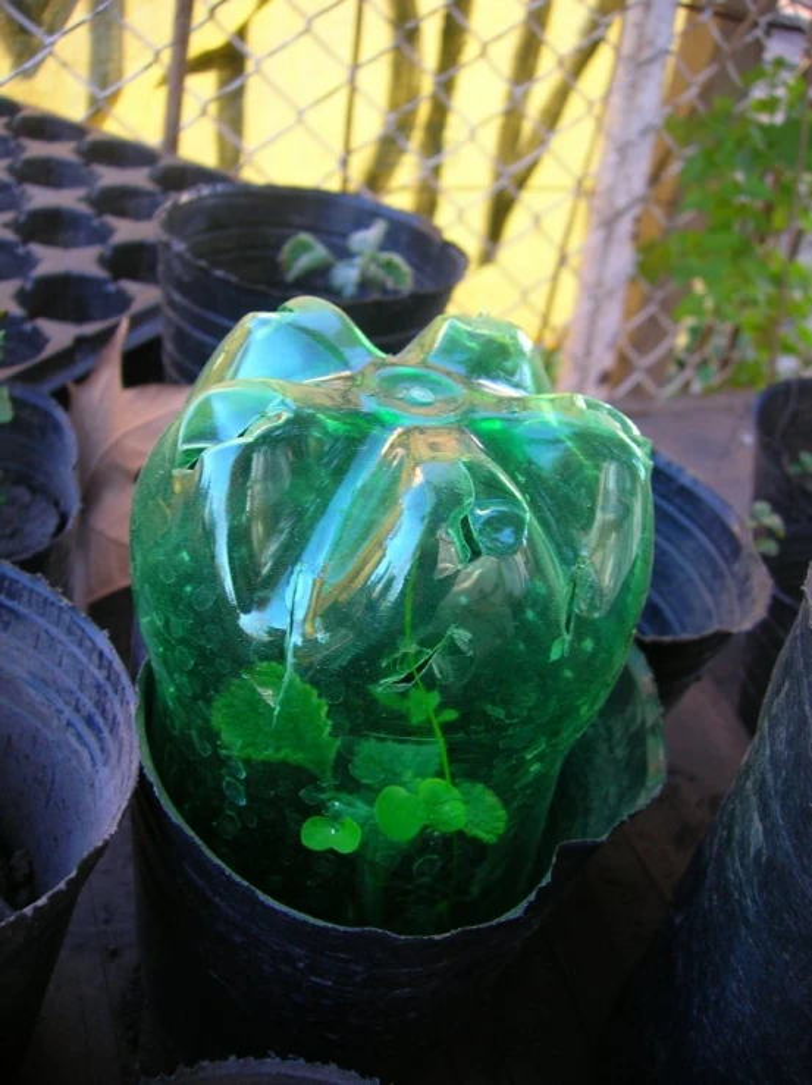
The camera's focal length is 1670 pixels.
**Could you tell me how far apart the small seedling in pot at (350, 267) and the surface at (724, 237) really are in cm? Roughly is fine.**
About 27 centimeters, straight-line.

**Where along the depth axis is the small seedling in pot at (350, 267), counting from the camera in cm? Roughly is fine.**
Maybe 63 centimeters.

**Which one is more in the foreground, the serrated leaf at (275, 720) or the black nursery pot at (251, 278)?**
It's the serrated leaf.

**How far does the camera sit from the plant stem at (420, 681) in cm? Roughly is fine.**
It's roughly 36 centimeters from the lens.

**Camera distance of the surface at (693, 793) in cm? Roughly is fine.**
Estimated at 55 centimeters.

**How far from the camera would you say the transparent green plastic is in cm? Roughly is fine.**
Roughly 35 centimeters from the viewpoint.

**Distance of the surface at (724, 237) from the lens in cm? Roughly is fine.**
The camera is 82 centimeters from the surface at (724, 237).

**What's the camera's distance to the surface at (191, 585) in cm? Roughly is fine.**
The surface at (191, 585) sits about 37 centimeters away.

